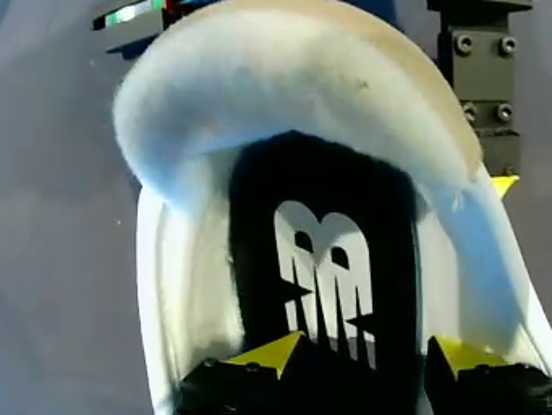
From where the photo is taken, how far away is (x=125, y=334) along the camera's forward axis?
0.17m

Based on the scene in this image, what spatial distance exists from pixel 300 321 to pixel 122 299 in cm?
11.4

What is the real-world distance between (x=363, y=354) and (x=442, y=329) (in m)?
0.03

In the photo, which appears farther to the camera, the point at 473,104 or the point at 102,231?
the point at 102,231

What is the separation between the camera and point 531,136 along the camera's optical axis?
12.2 centimetres

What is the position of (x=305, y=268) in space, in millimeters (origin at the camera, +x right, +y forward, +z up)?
(9, 108, -19)

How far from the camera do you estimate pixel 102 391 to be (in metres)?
0.18

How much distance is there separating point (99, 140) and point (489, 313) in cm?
20.4

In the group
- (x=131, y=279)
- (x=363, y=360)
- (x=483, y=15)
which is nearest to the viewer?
(x=483, y=15)

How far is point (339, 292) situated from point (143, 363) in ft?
0.43

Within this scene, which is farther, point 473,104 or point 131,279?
point 131,279

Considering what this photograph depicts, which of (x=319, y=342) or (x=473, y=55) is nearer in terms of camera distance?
(x=473, y=55)

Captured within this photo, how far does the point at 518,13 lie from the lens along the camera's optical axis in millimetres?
123

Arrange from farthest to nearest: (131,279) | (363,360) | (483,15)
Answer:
(131,279) > (363,360) > (483,15)

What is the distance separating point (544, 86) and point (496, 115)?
0.09m

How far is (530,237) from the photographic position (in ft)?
0.40

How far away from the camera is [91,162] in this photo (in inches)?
7.14

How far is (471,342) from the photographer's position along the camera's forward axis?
0.258 ft

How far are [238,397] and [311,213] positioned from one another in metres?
0.06

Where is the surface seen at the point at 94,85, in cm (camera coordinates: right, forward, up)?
(-12.0, 18.5, 7.4)

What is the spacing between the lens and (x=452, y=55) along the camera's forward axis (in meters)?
0.08

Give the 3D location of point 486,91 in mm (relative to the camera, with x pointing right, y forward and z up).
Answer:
(56, 77, 33)

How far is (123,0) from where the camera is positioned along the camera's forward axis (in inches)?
3.32
